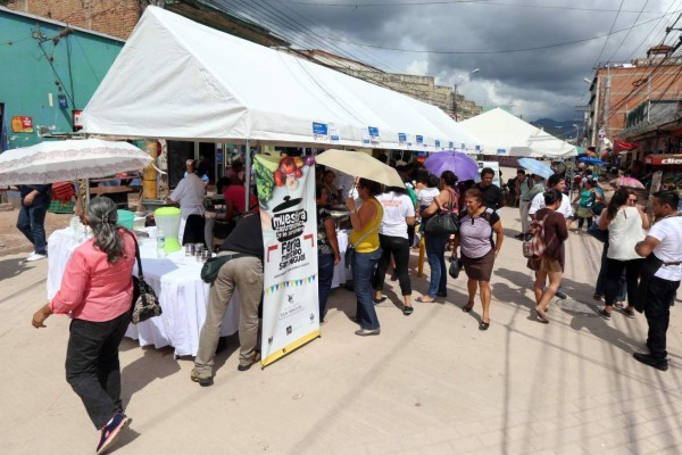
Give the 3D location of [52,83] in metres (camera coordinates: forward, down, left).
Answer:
(12.41, -4.22, 8.47)

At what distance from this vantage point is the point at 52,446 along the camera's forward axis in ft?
9.49

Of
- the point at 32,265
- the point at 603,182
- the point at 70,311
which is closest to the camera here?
the point at 70,311

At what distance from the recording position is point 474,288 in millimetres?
5535

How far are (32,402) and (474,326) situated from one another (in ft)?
14.8

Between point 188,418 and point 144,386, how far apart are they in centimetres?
68

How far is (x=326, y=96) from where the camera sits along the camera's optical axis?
6785 millimetres

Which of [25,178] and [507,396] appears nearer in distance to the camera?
[507,396]

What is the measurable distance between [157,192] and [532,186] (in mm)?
10872

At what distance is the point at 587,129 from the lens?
73875mm

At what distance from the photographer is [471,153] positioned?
39.2ft

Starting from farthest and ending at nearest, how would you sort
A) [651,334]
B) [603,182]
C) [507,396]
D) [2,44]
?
[603,182]
[2,44]
[651,334]
[507,396]

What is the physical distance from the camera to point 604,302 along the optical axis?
20.4 ft

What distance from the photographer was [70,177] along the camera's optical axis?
526 centimetres

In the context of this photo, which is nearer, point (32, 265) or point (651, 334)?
point (651, 334)

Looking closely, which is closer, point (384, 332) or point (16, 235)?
point (384, 332)

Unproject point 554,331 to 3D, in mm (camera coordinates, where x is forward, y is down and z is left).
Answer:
(5152, 1268, -2595)

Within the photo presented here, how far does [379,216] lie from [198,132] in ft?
7.00

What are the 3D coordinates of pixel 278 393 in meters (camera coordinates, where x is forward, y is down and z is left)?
(3.60, 1.41, 0.53)

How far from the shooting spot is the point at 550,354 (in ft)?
14.9

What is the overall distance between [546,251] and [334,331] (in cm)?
281

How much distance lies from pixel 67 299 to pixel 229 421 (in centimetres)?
146

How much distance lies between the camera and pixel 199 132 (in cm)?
447
